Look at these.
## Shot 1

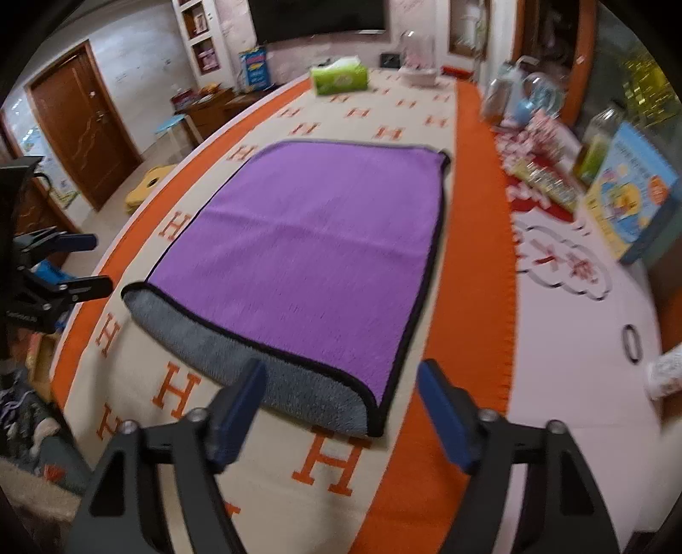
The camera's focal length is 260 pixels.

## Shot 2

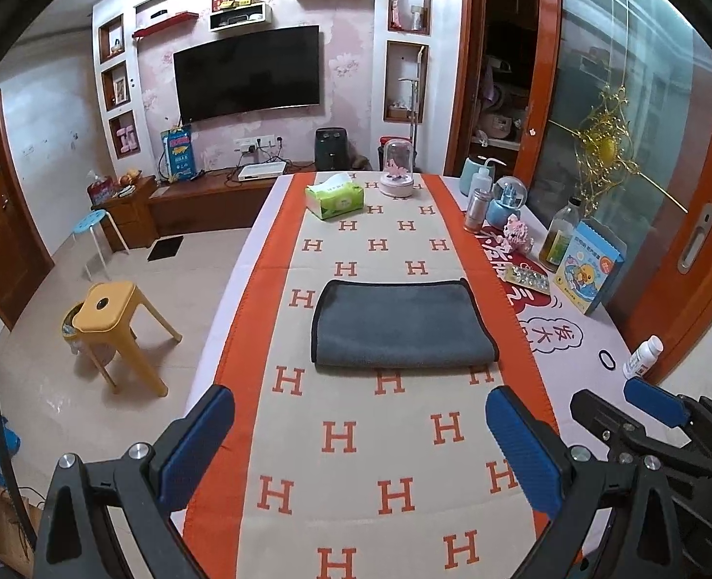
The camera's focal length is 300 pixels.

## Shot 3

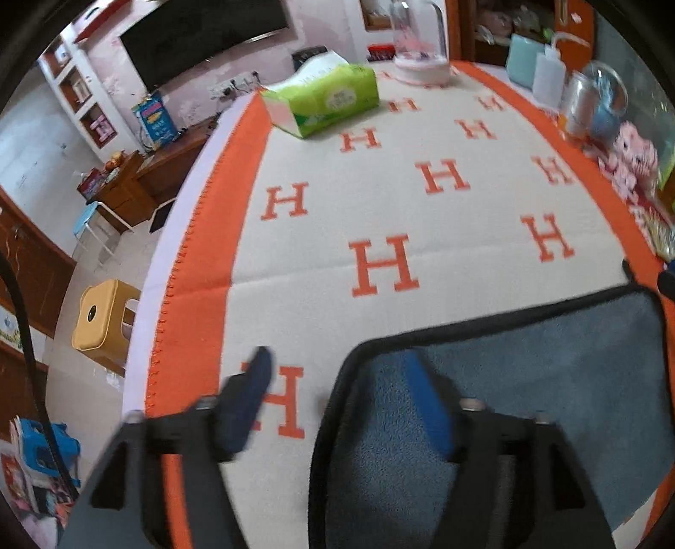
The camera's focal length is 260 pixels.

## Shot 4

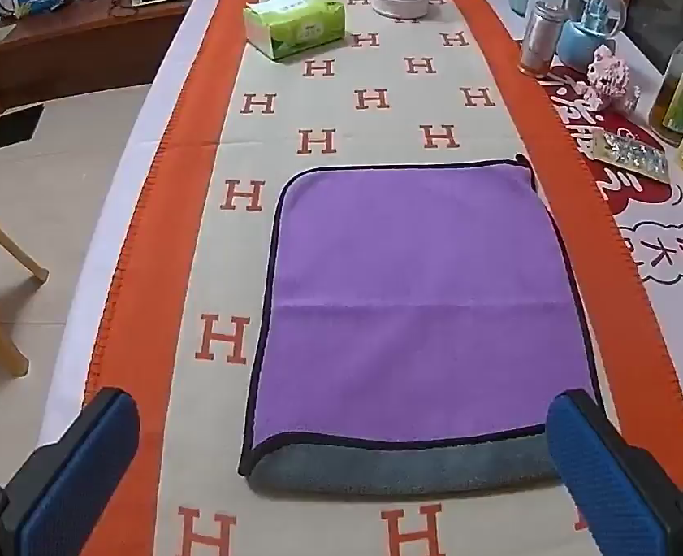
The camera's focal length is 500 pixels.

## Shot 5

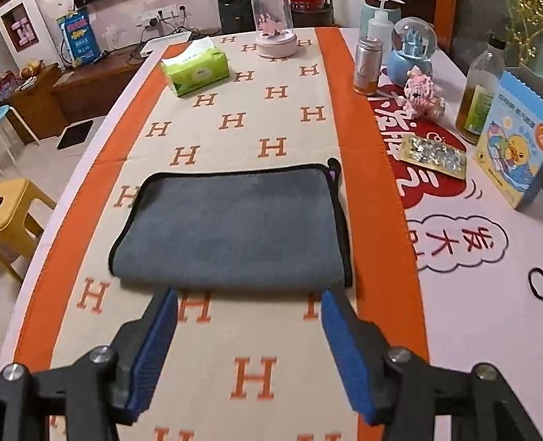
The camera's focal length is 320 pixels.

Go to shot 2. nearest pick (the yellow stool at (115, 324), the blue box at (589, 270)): the blue box
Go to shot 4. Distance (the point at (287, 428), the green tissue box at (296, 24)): 57.6 cm
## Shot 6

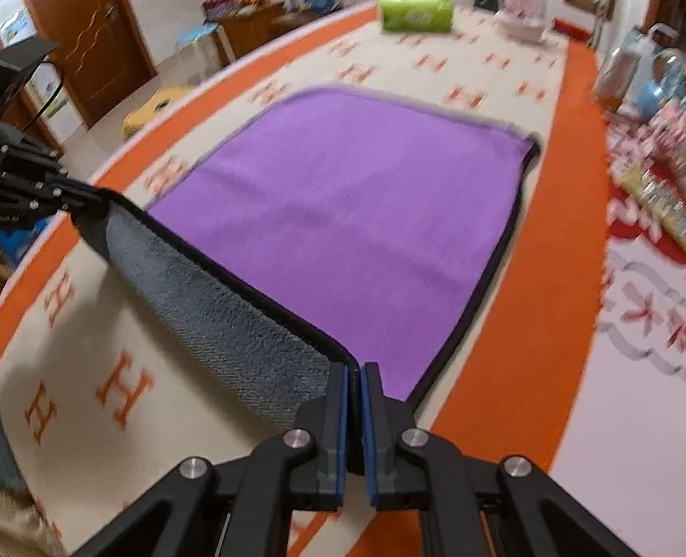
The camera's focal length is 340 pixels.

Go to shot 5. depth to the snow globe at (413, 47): 52.3 cm
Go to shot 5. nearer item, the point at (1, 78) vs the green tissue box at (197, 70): the green tissue box at (197, 70)
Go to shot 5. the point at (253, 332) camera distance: 33.1 cm
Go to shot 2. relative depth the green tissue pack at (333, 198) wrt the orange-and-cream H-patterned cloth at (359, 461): 41.1 cm
